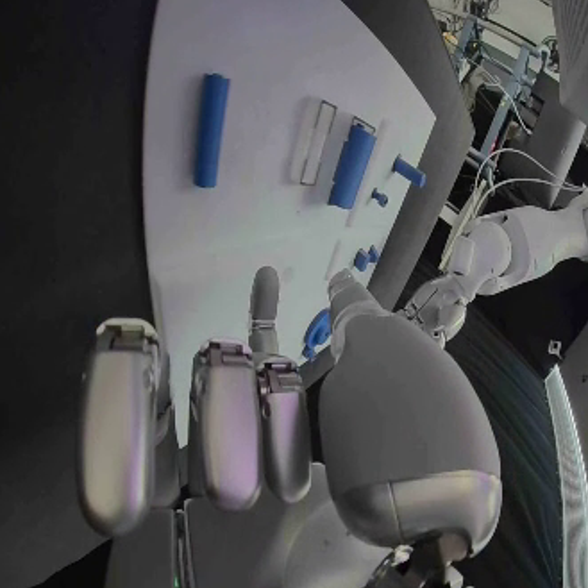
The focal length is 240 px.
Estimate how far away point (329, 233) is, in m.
0.266
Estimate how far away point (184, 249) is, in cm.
14.6
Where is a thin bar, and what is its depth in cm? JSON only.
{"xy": [211, 131], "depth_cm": 10.7}
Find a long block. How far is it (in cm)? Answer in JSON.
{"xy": [354, 163], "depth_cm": 18.3}
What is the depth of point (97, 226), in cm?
9.8
